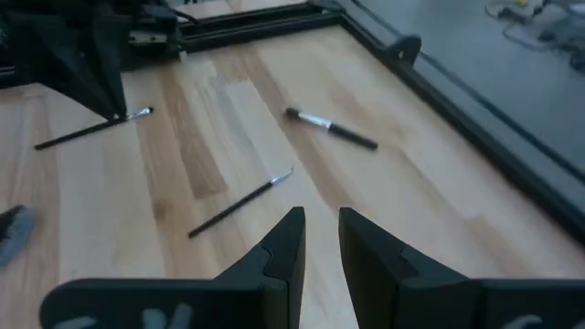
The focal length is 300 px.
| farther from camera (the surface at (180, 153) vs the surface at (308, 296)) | the surface at (180, 153) |
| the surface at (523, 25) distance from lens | 2712 mm |
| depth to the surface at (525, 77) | 2201 mm |
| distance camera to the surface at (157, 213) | 316 mm |
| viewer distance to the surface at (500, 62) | 2308 mm |
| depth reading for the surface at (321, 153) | 382 mm |
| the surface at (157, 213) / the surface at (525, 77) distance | 2752 mm |
